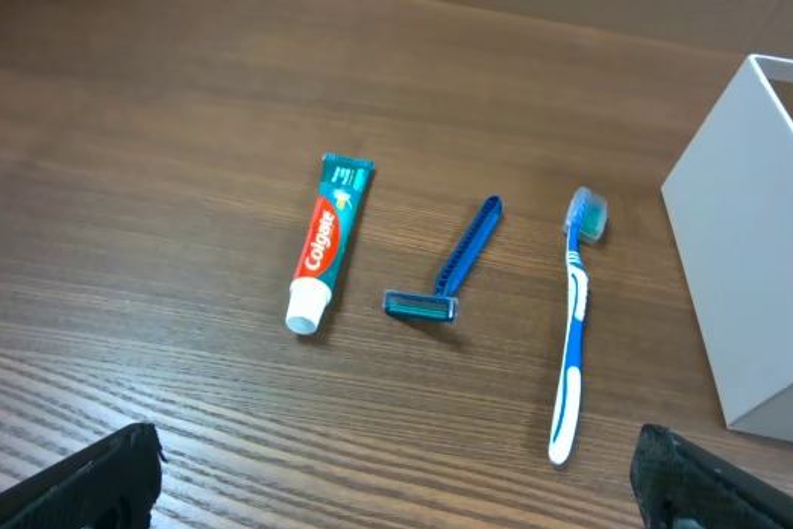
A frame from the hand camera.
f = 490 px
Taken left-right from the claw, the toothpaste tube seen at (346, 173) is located 4 centimeters left.
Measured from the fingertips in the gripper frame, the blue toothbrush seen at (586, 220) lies 12 centimeters right, 4 centimeters down and 23 centimeters forward.
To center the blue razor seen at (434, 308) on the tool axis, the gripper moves 2 centimeters right and 6 centimeters down.
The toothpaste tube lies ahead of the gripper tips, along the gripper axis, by 25 centimeters.
